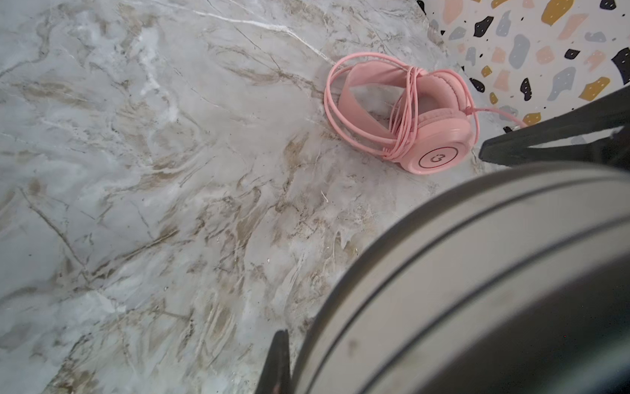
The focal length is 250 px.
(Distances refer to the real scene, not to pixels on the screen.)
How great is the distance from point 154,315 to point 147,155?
0.157 m

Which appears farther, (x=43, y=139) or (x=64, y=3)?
(x=64, y=3)

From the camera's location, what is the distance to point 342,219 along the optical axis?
1.108 feet

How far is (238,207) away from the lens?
289mm

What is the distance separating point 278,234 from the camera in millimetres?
296

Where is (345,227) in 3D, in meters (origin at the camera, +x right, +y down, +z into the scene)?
(0.039, 0.038, 0.335)

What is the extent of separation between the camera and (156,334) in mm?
218

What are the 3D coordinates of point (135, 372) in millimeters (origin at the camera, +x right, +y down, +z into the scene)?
(-153, 139, 203)

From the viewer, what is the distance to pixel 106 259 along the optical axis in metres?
0.223

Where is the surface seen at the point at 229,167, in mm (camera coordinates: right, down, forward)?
(-105, -33, 303)

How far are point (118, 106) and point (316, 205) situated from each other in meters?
0.255

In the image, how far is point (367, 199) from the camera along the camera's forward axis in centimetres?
36.6

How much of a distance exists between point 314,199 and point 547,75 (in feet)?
1.902

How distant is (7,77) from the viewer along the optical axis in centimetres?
24.7

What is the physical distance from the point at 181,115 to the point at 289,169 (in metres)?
0.146

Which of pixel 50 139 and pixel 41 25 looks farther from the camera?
pixel 41 25

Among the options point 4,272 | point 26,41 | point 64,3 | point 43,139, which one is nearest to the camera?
point 4,272

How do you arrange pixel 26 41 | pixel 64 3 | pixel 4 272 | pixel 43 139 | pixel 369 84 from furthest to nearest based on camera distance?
pixel 369 84, pixel 64 3, pixel 26 41, pixel 43 139, pixel 4 272

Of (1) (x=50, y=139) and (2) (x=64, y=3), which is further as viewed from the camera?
(2) (x=64, y=3)

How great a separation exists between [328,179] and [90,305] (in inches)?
11.04

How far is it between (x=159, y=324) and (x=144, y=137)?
7.42 inches

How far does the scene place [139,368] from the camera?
0.674ft

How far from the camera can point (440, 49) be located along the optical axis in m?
0.608
